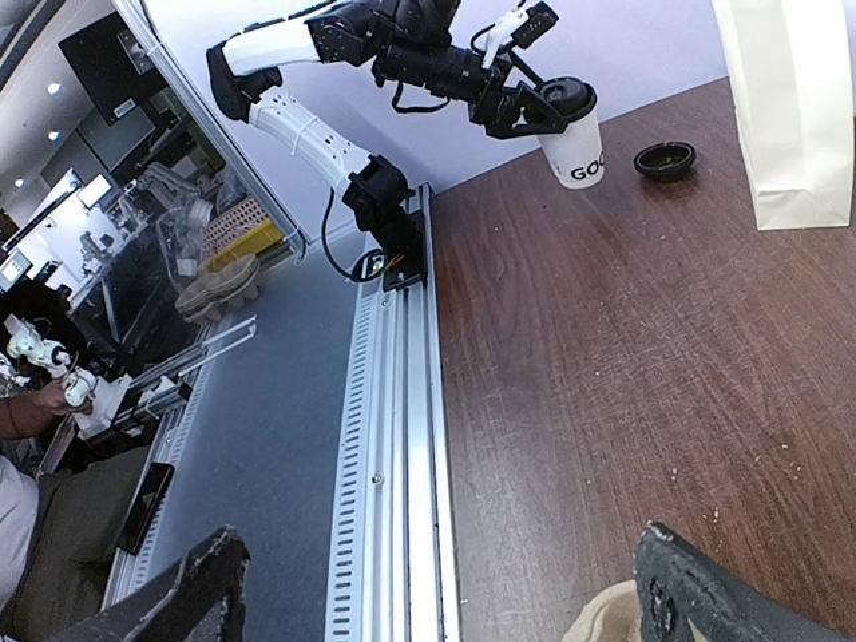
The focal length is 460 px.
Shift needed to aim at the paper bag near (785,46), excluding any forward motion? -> Right by 29.5 cm, then up by 19.6 cm
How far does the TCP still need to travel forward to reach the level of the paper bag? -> 26.5 cm
